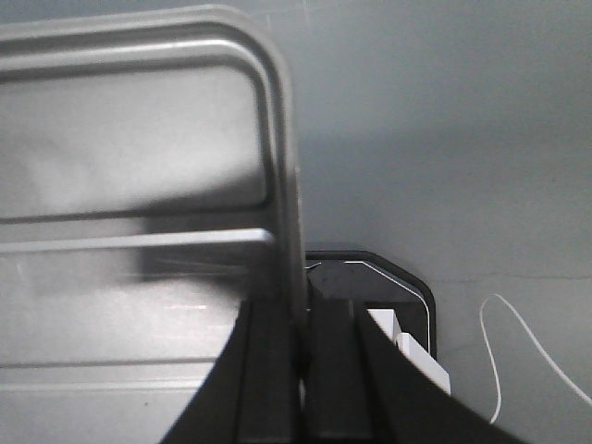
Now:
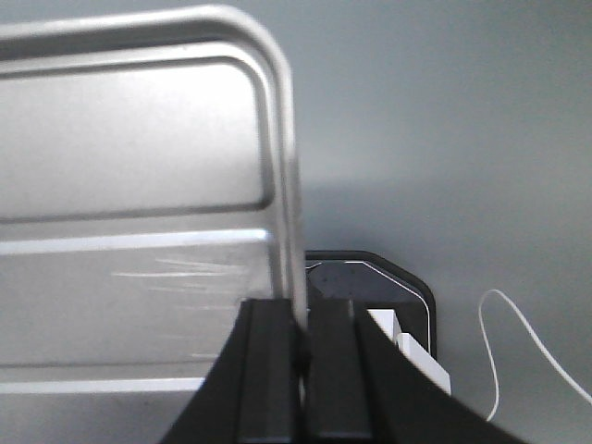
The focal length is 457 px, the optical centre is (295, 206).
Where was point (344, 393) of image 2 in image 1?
on the gripper
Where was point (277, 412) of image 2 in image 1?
on the gripper
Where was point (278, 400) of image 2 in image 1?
on the gripper
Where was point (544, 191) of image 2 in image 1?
[543, 191]
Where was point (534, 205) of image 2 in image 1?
[533, 205]
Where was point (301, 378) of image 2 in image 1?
on the gripper
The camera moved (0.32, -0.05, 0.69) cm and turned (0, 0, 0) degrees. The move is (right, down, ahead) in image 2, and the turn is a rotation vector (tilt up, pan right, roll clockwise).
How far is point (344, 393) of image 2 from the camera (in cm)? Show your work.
Match in image 1: it moves with the camera, so can't triangulate
Depth: about 8.5 cm
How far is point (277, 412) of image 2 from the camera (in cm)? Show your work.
Match in image 1: it moves with the camera, so can't triangulate
Depth: about 8.0 cm
